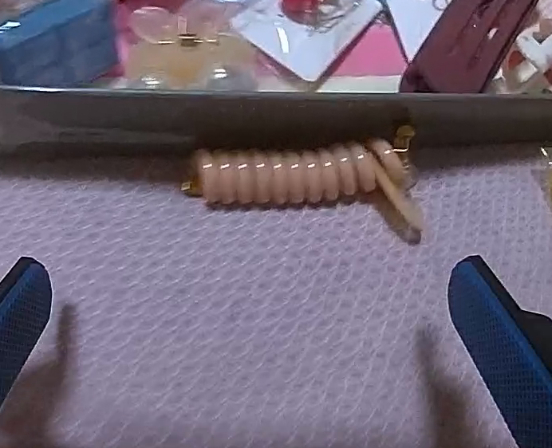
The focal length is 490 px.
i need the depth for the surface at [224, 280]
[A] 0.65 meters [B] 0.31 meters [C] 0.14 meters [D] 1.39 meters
[C]
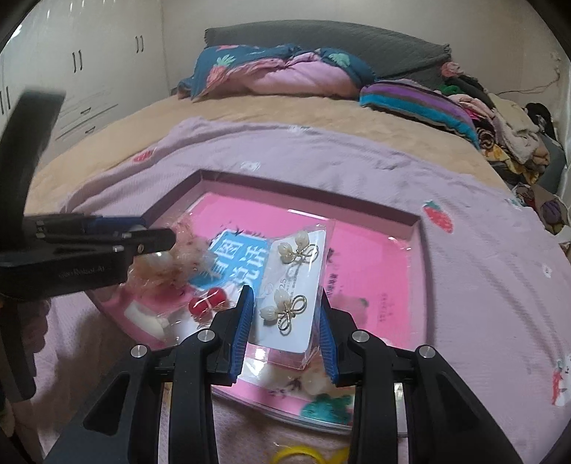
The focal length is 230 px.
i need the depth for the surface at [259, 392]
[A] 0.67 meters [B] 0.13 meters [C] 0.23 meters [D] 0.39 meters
[B]
